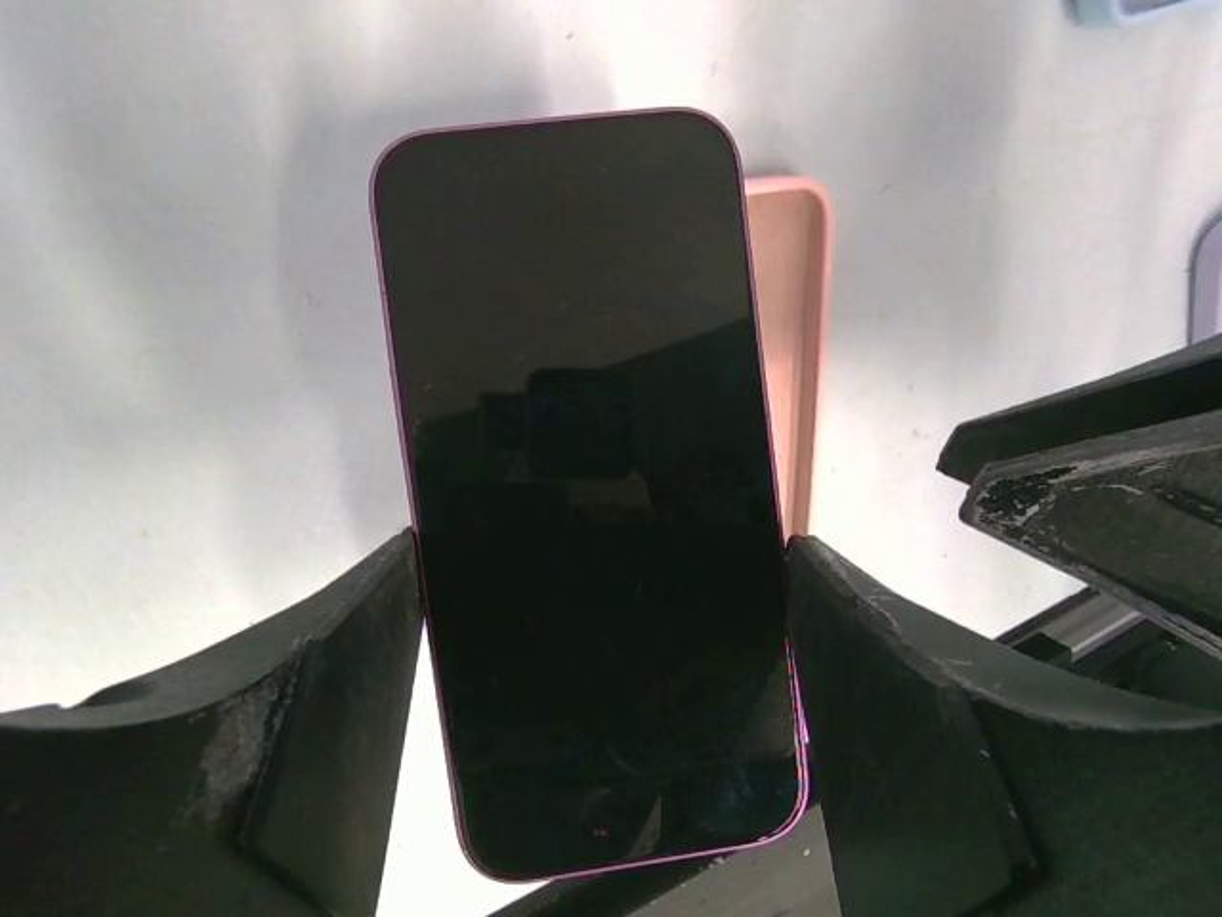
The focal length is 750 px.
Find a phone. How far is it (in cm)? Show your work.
Pixel: (566, 262)
Opposite edges: (548, 120), (634, 864)
Size in the image = √((634 − 548)² + (864 − 120)²) = 749 px
Real size ≈ 14.8 cm
Depth = focal length × real size ÷ size in the image = 750 × 14.8 ÷ 749 = 14.8 cm
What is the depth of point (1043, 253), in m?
0.278
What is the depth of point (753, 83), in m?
0.200
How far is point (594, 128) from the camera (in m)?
0.139
